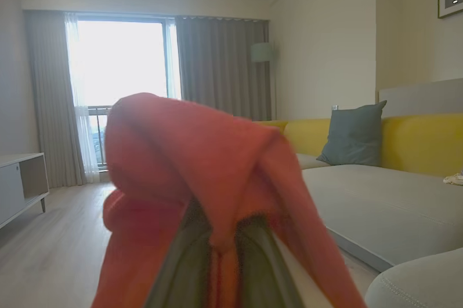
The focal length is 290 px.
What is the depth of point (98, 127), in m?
3.351
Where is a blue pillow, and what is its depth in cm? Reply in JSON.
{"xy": [353, 147], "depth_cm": 184.7}
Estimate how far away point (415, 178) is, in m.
1.321
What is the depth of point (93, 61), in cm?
333.8
